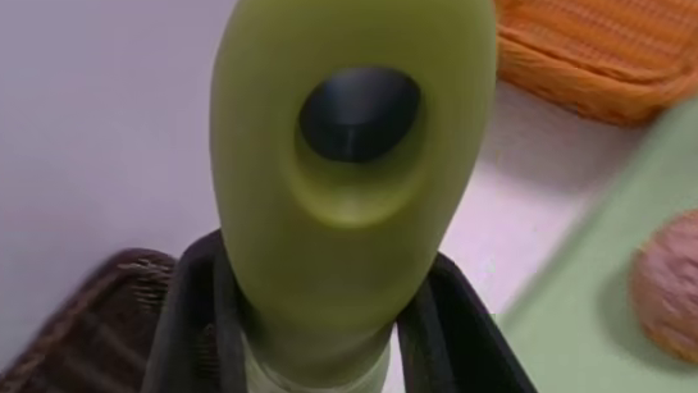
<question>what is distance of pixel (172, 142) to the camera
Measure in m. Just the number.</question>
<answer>0.442</answer>
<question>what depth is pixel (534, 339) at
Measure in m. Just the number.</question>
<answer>0.466</answer>
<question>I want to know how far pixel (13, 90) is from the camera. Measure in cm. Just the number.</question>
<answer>35.6</answer>
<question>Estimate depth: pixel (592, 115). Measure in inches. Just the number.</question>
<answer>20.5</answer>
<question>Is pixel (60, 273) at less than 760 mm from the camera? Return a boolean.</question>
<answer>True</answer>
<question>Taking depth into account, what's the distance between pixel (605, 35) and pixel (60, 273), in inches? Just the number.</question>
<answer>14.2</answer>
